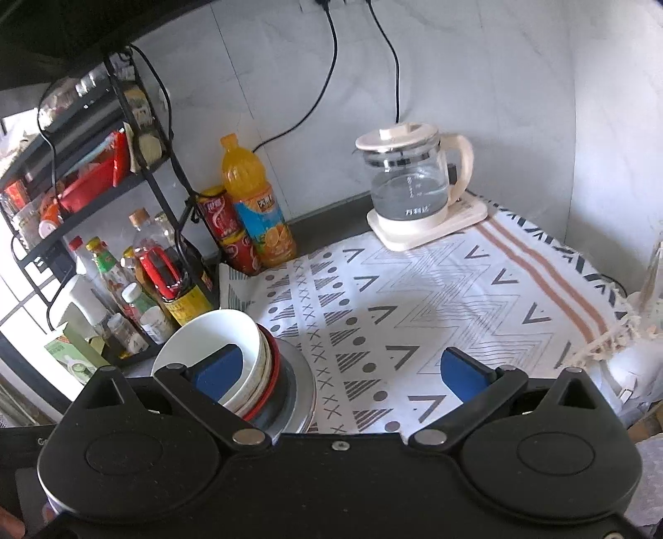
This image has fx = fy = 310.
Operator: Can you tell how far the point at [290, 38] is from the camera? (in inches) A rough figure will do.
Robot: 18in.
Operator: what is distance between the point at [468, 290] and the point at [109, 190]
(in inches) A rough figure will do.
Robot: 23in.
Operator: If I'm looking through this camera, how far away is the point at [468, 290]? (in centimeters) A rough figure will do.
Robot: 45cm.
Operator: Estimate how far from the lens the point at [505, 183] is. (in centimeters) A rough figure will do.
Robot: 80cm.
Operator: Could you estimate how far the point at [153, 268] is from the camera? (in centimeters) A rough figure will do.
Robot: 44cm.
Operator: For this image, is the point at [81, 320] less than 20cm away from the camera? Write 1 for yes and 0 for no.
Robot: 0
